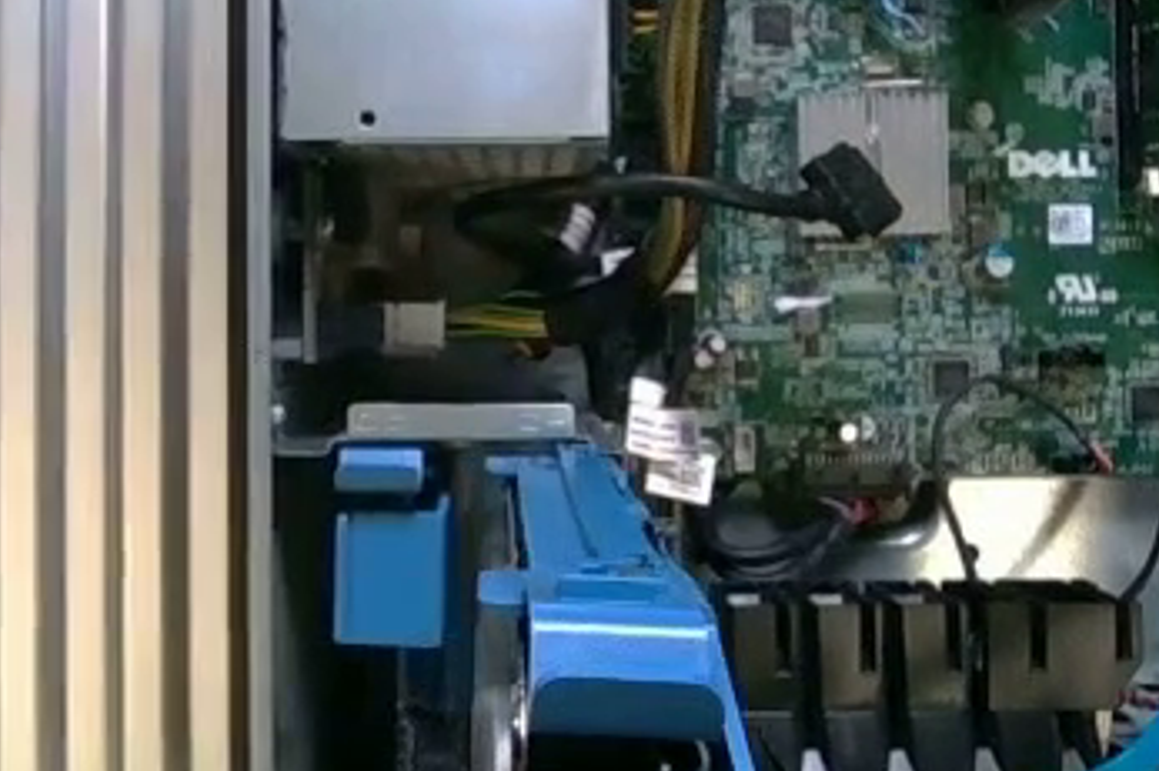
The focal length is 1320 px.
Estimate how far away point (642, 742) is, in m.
0.11
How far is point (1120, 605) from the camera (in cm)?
31.6
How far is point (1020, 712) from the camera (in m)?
0.31
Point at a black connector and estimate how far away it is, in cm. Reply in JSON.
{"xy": [850, 191], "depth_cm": 32.4}
